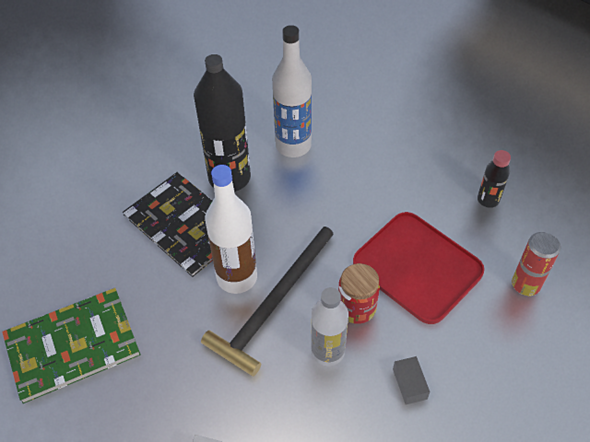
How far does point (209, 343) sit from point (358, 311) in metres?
0.260

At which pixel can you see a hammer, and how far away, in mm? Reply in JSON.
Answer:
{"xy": [265, 310], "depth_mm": 1286}

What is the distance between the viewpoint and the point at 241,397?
1.218 meters

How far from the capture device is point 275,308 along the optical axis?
1303mm

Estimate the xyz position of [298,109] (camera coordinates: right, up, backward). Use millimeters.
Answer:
(6, 217, -1414)

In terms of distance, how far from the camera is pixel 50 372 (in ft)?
4.045

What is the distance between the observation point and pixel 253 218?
1.435m

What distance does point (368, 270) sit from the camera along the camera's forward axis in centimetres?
124.4

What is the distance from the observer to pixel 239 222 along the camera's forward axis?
1180mm

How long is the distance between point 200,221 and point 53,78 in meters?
0.559

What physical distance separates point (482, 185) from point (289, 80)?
424 mm

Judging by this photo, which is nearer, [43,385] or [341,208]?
[43,385]

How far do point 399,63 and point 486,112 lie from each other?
236 millimetres

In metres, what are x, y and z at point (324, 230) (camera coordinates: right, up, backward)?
(0.057, -0.018, -1.384)

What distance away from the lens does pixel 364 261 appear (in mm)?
1370

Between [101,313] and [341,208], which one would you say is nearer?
[101,313]

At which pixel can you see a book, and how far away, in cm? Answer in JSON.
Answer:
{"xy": [175, 222], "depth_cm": 141.9}

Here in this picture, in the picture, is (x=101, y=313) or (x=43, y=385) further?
(x=101, y=313)

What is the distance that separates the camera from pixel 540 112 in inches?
62.64

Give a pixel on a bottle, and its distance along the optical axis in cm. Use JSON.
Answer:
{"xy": [230, 236], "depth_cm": 118.7}
